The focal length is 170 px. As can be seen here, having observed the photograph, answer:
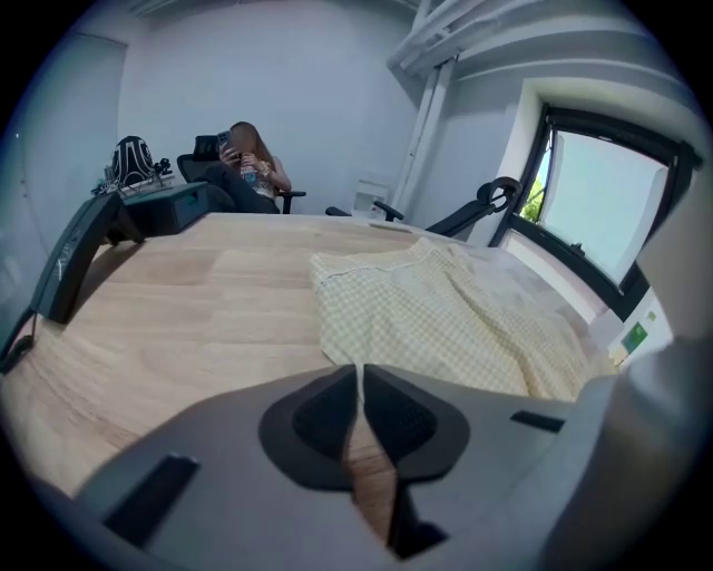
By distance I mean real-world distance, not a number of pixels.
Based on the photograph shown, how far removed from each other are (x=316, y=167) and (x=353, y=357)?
1716 millimetres

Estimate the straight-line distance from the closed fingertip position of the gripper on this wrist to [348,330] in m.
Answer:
0.033

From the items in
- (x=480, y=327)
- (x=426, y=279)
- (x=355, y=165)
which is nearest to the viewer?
(x=480, y=327)

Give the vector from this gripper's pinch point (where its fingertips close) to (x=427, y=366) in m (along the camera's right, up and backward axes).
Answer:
(0.051, -0.015, -0.015)

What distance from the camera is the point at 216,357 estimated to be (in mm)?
93

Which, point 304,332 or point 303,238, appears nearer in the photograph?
point 304,332

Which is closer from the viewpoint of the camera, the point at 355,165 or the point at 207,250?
the point at 207,250

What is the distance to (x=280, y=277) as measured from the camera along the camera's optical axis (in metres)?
0.176

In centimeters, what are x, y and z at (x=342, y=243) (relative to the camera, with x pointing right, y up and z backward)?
(-2.3, 6.7, -27.5)

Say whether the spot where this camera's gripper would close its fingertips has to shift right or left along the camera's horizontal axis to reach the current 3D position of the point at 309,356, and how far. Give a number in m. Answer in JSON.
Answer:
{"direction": "left", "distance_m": 0.042}

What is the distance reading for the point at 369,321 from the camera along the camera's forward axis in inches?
5.77

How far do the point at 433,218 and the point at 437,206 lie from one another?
0.318ft

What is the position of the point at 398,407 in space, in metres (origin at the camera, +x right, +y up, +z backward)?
(0.021, -0.062, -0.072)

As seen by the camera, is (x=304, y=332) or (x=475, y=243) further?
(x=475, y=243)

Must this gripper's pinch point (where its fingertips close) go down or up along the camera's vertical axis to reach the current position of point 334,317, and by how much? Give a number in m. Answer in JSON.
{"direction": "up", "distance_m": 0.024}

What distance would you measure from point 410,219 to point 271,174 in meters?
1.284

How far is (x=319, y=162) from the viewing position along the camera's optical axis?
52.55 inches

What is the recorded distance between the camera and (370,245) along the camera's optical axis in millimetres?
288

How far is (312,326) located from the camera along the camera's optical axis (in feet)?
0.445

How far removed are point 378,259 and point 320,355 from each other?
0.553 ft

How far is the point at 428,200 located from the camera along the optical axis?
1340 millimetres

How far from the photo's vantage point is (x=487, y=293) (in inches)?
9.25

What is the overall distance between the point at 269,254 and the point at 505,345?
0.320 metres

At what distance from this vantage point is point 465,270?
0.279 meters

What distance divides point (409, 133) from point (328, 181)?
954 mm

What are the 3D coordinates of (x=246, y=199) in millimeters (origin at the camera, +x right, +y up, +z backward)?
(-518, 401, -663)

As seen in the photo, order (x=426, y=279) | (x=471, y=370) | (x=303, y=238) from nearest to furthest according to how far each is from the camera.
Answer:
(x=471, y=370)
(x=426, y=279)
(x=303, y=238)
